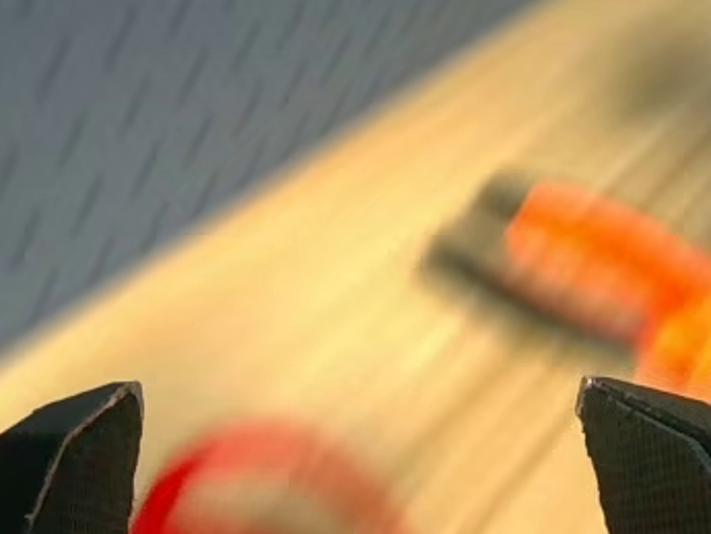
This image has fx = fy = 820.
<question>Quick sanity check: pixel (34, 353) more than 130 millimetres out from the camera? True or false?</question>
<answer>true</answer>
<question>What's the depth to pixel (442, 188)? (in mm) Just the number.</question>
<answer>343</answer>
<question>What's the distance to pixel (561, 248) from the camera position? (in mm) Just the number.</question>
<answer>313</answer>
